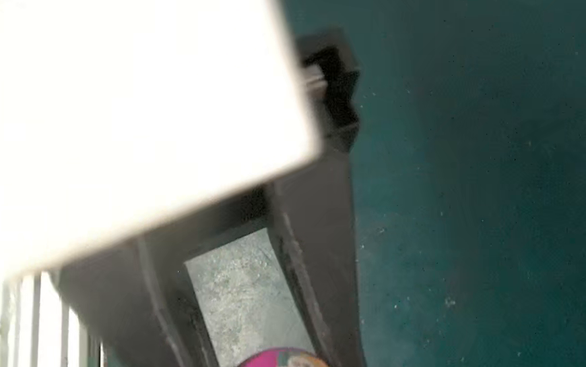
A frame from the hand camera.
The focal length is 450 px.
1. Estimate the camera's range to the point at (x=530, y=362). Give it in mm.
264
2. Which is the more faraway one, the point at (x=352, y=349) or the point at (x=513, y=200)?
point at (x=513, y=200)
3. Report the depth value at the point at (x=442, y=308). Give it in mm.
284
4. is the point at (x=567, y=363) closer than 140 millimeters to the camera
No
5. How far is the point at (x=574, y=133) from where the picture was taken in mm?
288
6. Camera distance of the point at (x=339, y=357) in mm?
113
